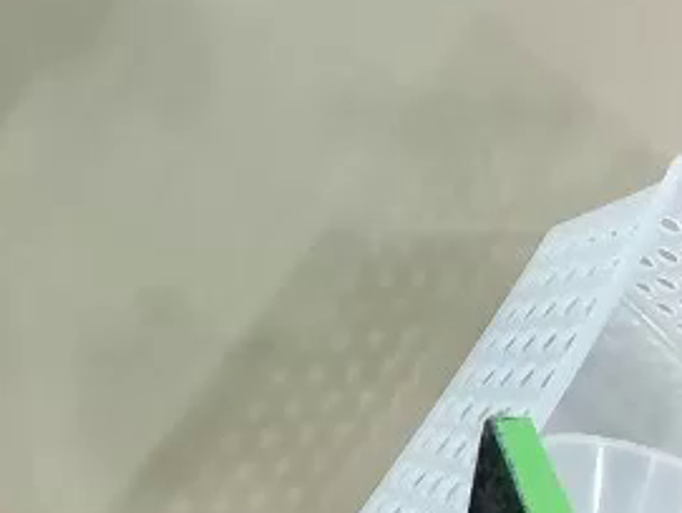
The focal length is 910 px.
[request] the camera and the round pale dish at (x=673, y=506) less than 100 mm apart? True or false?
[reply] false
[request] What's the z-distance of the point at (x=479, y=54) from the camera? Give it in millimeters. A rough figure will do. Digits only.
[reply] 295
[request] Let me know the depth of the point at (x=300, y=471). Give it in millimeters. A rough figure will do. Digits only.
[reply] 270
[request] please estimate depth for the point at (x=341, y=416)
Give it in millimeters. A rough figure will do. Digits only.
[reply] 275
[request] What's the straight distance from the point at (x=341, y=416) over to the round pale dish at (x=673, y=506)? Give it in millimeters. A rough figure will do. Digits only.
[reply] 134
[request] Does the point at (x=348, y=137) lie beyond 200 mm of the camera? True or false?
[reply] true
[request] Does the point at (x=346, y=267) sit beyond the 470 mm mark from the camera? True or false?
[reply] false
